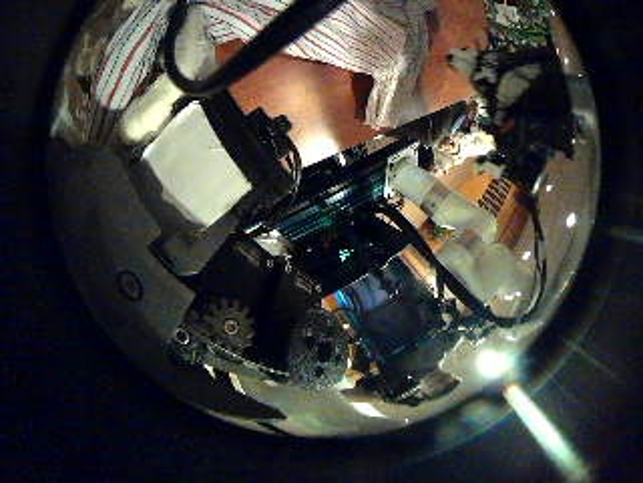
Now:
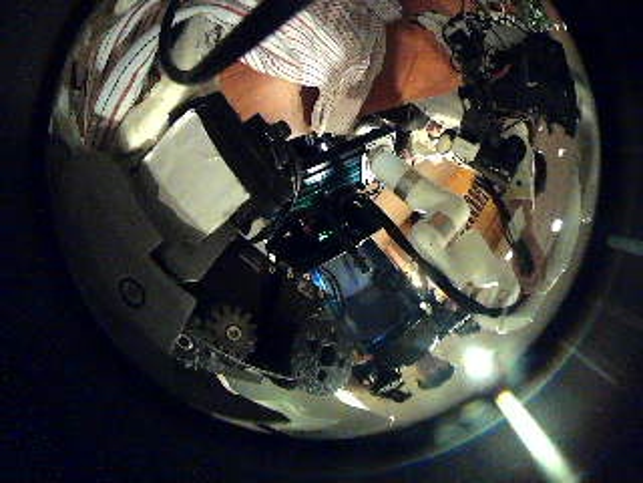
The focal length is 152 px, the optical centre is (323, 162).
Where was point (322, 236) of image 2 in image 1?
[344, 254]
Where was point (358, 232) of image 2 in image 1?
[381, 249]
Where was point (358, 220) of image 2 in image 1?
[381, 237]
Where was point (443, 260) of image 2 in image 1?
[468, 274]
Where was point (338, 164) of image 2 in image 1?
[361, 179]
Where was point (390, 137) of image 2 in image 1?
[414, 147]
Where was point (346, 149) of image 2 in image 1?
[369, 164]
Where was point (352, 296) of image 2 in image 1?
[371, 311]
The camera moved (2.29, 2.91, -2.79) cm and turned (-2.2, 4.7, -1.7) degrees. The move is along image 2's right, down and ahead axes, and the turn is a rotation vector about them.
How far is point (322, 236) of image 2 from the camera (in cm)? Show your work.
Same point in image 1: (344, 254)
Lens distortion: too large to triangulate
Depth by eye: about 47.2 cm
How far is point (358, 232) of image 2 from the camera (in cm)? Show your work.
Same point in image 1: (381, 249)
Lens distortion: too large to triangulate
Depth by eye: about 42.2 cm
